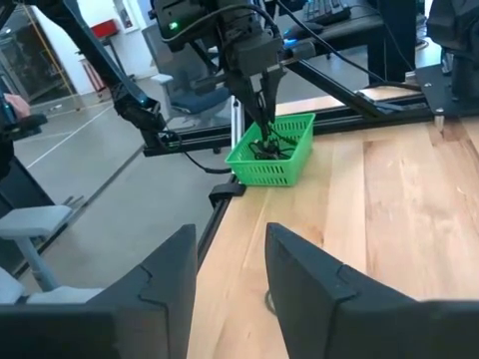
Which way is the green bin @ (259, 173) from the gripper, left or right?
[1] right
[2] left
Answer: [1] right
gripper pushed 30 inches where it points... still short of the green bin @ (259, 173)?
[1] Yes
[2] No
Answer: [2] No
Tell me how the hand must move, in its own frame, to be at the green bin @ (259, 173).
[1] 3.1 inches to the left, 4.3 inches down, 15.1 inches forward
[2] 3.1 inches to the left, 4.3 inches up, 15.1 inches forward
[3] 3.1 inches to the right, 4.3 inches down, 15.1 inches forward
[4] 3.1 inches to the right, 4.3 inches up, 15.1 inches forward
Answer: [3] 3.1 inches to the right, 4.3 inches down, 15.1 inches forward
